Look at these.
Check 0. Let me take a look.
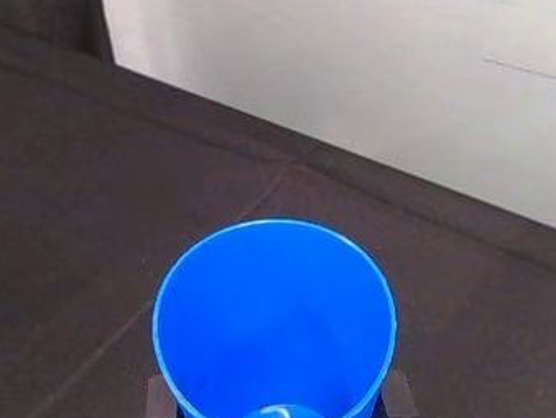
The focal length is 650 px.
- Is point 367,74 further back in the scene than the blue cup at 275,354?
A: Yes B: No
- A: Yes
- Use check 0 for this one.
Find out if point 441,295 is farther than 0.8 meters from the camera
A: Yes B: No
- B: No
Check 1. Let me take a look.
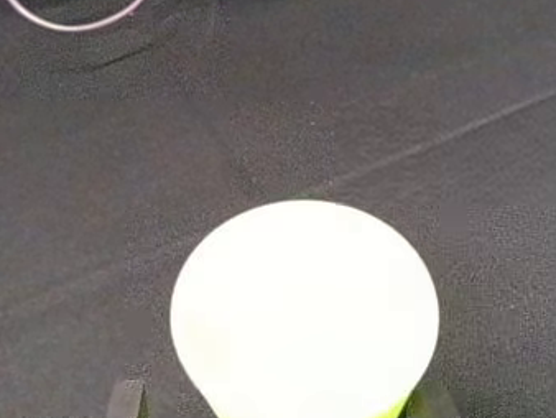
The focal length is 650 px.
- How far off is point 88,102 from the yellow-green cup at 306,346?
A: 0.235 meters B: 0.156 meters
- A: 0.235 meters
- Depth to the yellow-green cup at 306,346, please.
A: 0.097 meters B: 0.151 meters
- B: 0.151 meters
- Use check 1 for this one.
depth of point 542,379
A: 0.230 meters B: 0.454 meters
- A: 0.230 meters
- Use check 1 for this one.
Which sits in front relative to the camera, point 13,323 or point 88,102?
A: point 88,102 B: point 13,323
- B: point 13,323
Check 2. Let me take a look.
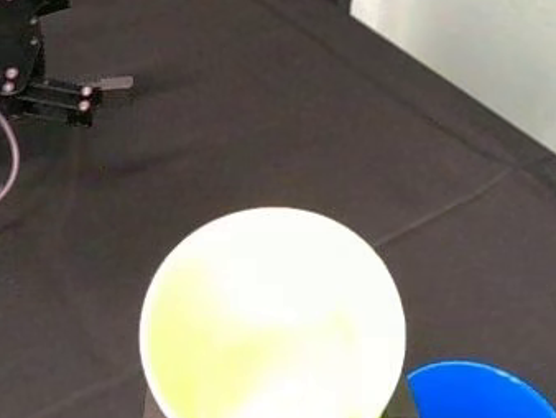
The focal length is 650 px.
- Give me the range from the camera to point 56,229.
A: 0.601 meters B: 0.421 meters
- B: 0.421 meters
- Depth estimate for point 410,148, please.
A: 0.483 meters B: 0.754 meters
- A: 0.483 meters
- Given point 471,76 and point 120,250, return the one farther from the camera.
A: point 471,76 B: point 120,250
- A: point 471,76
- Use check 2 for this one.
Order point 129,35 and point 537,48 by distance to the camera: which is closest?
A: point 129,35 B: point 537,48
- A: point 129,35
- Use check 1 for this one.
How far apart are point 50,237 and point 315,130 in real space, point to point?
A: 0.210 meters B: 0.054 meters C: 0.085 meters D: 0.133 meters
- D: 0.133 meters
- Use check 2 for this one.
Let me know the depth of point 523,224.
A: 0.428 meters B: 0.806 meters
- A: 0.428 meters
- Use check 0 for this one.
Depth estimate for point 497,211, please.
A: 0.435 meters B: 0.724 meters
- A: 0.435 meters
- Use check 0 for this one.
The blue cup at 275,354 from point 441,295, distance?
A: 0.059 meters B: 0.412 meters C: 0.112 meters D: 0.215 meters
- D: 0.215 meters
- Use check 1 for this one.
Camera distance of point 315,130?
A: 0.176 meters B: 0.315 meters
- B: 0.315 meters
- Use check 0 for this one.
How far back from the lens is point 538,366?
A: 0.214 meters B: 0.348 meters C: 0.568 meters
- B: 0.348 meters
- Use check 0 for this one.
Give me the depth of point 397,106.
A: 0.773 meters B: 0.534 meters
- A: 0.773 meters
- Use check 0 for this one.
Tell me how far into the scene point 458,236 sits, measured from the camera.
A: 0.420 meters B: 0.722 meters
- A: 0.420 meters
